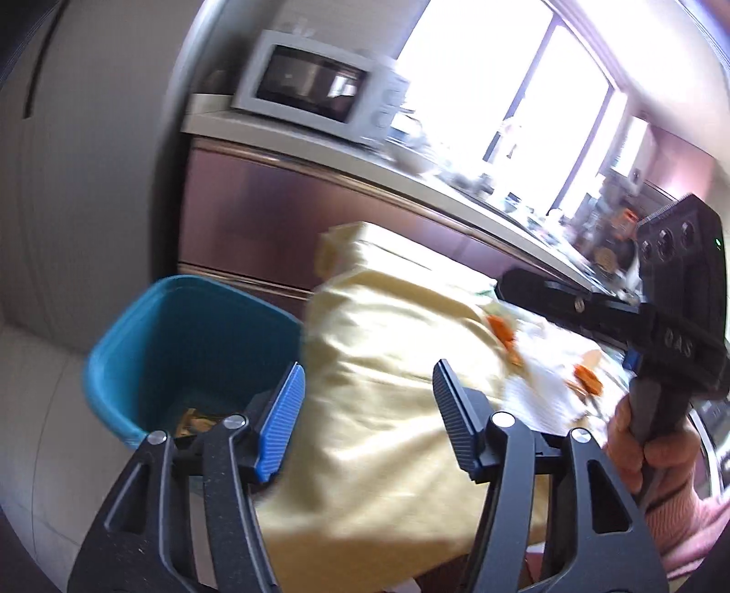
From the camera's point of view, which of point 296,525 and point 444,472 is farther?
point 444,472

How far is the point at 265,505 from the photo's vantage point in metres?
0.132

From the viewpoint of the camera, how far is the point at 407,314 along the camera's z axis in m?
0.290

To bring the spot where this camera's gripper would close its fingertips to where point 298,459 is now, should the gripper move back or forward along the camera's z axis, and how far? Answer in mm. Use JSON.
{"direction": "forward", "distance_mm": 28}

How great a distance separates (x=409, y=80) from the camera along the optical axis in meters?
0.606

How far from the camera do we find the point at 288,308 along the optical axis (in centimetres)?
73.2

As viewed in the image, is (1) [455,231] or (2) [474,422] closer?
(2) [474,422]

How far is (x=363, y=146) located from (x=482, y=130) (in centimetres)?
83.8

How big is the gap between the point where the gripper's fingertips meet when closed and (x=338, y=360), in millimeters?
81

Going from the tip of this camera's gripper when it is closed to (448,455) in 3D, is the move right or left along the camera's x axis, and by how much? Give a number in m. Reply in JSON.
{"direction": "right", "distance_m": 0.057}

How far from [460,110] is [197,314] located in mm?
1386

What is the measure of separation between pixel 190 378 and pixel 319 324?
0.213 metres

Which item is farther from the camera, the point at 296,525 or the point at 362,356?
the point at 362,356

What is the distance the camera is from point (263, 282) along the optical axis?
67.7 centimetres

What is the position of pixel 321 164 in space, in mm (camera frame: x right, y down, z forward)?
(-95, -271, 536)

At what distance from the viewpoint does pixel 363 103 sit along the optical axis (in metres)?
0.611

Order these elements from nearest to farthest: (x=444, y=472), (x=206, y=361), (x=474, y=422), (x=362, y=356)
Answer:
(x=474, y=422), (x=444, y=472), (x=362, y=356), (x=206, y=361)

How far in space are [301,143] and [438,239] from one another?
412 mm

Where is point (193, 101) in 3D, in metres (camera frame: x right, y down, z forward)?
(-0.341, -0.379, 0.372)

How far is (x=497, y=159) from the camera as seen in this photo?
110.6 cm

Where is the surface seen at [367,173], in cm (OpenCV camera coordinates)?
(0.0, -26.1, 56.5)

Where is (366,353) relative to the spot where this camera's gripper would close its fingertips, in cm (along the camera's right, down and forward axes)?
(0.0, 1.1, 8.7)

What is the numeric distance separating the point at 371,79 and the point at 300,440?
768mm

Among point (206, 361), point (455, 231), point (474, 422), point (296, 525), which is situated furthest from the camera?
point (455, 231)

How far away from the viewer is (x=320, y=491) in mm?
128

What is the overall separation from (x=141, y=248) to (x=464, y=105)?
1.406 m

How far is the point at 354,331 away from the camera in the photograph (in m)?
0.236
